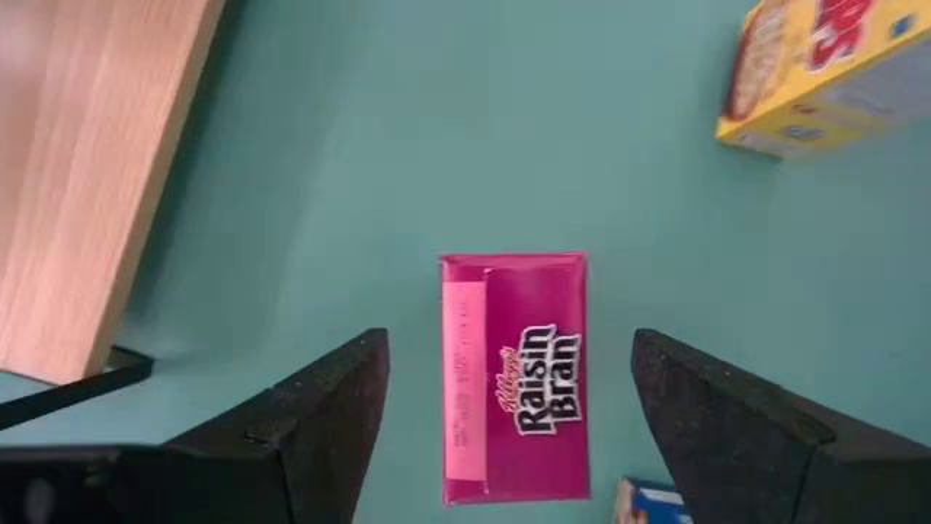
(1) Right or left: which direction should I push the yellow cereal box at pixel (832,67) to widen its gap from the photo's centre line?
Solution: right
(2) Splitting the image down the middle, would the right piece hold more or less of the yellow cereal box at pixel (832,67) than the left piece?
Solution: more
